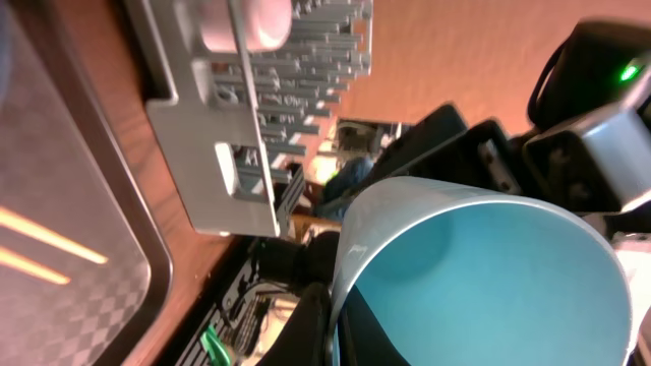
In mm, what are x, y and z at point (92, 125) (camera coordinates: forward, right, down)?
(225, -162, -40)

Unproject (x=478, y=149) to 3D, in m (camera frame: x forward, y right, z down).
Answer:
(0.207, 0.095, -0.021)

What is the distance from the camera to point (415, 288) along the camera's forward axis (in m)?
0.155

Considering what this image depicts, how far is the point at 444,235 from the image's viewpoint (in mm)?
156

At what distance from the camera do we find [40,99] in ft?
0.649

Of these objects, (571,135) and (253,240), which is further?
(253,240)

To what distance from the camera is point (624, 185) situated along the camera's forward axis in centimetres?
13.4

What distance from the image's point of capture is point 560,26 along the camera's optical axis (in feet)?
2.177

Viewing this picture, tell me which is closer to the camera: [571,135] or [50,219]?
[571,135]

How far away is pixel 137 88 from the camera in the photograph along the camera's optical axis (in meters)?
0.267

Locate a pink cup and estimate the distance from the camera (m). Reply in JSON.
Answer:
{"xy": [248, 20], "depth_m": 0.234}

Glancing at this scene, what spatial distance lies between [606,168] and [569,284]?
0.062m

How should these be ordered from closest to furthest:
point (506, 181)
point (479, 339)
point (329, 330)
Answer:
point (329, 330) < point (479, 339) < point (506, 181)

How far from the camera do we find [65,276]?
22.8 centimetres

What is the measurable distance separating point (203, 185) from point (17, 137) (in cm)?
14.4

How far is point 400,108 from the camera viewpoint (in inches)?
34.04

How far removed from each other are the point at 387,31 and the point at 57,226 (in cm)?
73.7

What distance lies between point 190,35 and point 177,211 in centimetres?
17.9
